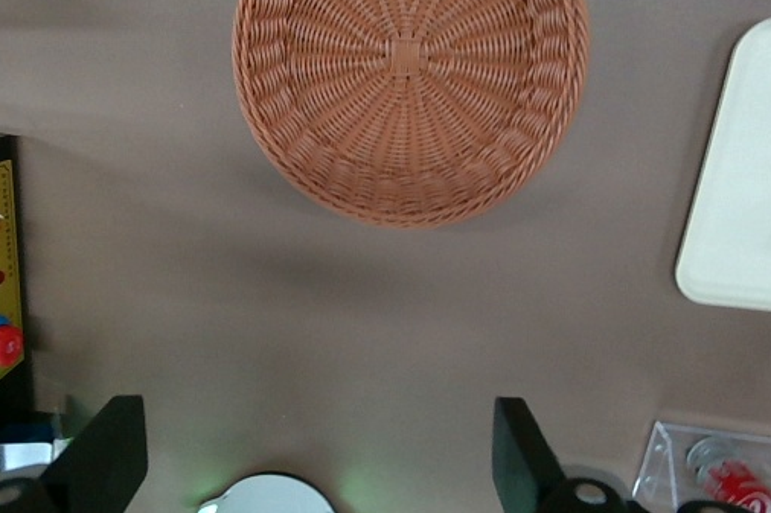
the basket @ (410, 43) lateral displacement ... Right 0.05m
end effector to the basket @ (410, 43) axial ... 0.39m
TCP vertical move in camera frame for the basket @ (410, 43) ... Up
